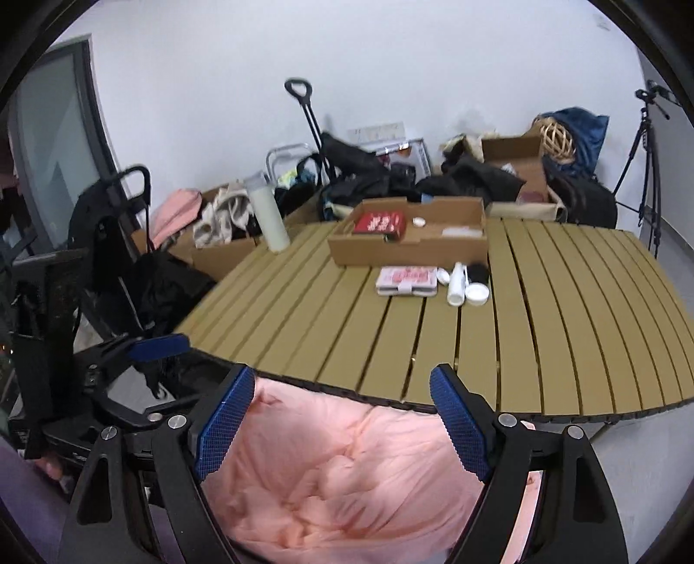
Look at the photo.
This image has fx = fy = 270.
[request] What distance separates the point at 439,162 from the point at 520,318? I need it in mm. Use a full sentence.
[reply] Going straight from the point at 439,162 to the point at 520,318 covers 903 mm.
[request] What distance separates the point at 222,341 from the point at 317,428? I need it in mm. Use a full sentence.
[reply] Going straight from the point at 222,341 to the point at 317,428 covers 276 mm.
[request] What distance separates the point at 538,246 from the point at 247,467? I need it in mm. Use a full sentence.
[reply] Going straight from the point at 538,246 to the point at 247,467 covers 637 mm.
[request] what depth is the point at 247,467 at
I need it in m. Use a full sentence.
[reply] The point at 247,467 sits 0.228 m from the camera.
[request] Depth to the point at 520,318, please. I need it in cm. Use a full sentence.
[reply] The point at 520,318 sits 33.6 cm from the camera.
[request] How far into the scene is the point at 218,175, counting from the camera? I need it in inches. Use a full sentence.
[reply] The point at 218,175 has a depth from the camera of 54.6 in.
